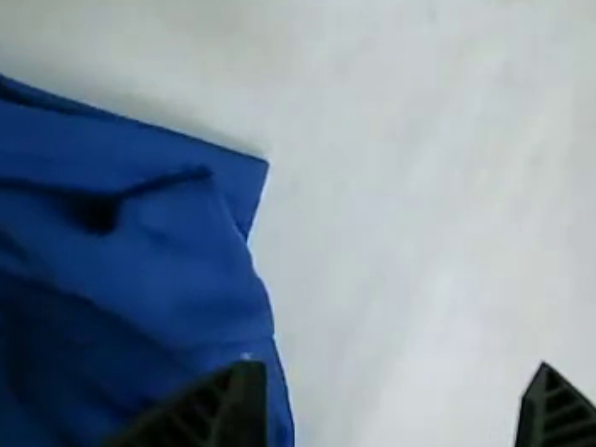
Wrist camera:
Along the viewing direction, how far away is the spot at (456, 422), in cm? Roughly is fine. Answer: About 22 centimetres
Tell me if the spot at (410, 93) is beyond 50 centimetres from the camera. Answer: No
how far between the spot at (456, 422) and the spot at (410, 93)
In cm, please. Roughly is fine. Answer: About 9 centimetres
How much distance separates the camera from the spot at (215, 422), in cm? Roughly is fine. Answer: About 11 centimetres
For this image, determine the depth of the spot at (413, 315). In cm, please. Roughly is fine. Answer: About 21 centimetres
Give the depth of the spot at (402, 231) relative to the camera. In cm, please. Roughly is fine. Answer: About 20 centimetres
